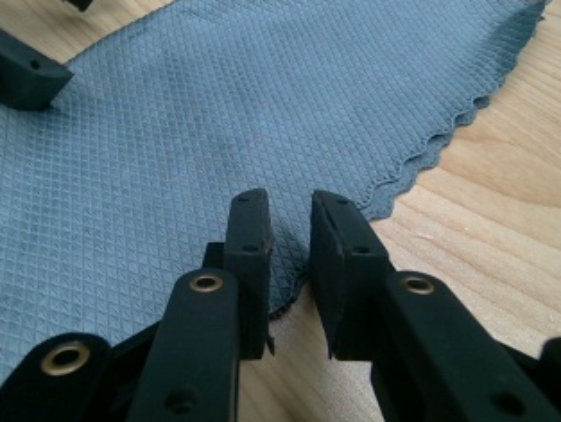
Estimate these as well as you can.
I'd like the distance from the camera to the spot at pixel (445, 279). Round it.
Looking through the camera, the spot at pixel (445, 279) is about 11cm away.
Figure out the depth difference between the spot at pixel (346, 110) and the closer spot at pixel (17, 164)
Round it.
The camera's distance to the spot at pixel (346, 110) is greater than its distance to the spot at pixel (17, 164) by 2cm.
Estimate how far from the lens the spot at pixel (305, 176) is. Round it.
The distance between the lens and the spot at pixel (305, 176) is 12cm.
What is the distance between the camera and the spot at pixel (452, 270)? Round it.
Relative to the camera, the spot at pixel (452, 270) sits at a depth of 11cm.
Which of these is closer to the viewer: the spot at pixel (511, 81) or the spot at pixel (377, 282)?
Depth-wise, of the spot at pixel (511, 81) and the spot at pixel (377, 282), the nearer is the spot at pixel (377, 282).
Judging from the image, how far is the spot at pixel (511, 81) from the spot at pixel (377, 282)? Round it.
Measured point to point, the spot at pixel (511, 81) and the spot at pixel (377, 282) are 13cm apart.
Estimate how far the spot at pixel (17, 164) lies from the spot at pixel (445, 279) in the physical scene. Round it.
From the spot at pixel (445, 279) to the spot at pixel (17, 164) it is 14cm.
